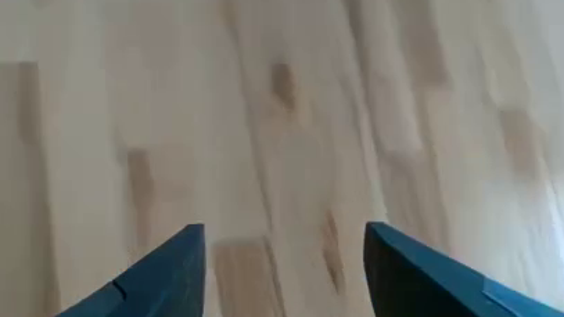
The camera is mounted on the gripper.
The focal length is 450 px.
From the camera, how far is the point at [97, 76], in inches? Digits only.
10.4
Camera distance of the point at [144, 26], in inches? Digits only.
11.2
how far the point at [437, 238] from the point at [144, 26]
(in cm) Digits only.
25.8
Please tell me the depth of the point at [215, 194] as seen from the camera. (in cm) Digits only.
28.1
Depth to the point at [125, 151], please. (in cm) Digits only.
26.3
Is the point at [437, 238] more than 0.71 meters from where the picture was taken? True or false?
false
